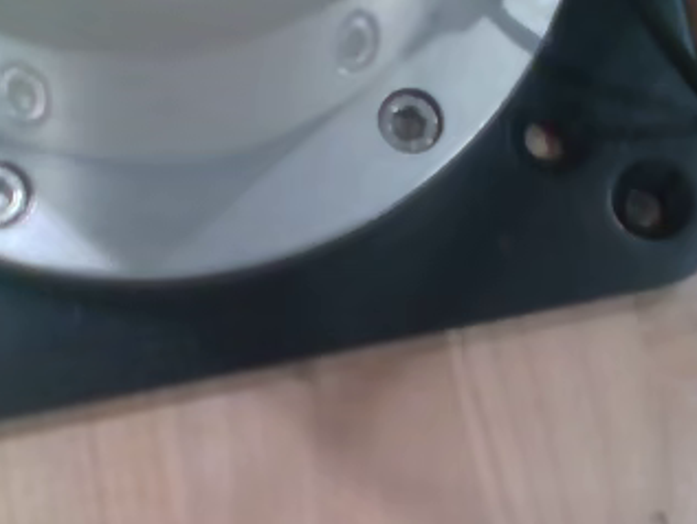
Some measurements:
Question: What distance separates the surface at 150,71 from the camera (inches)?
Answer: 5.6 in

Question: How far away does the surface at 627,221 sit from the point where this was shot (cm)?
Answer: 19.2 cm

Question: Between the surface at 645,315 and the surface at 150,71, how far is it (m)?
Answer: 0.086 m

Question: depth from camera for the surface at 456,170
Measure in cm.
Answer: 18.9 cm

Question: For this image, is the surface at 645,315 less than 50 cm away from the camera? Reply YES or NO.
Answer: YES

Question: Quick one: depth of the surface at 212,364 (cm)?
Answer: 18.1 cm

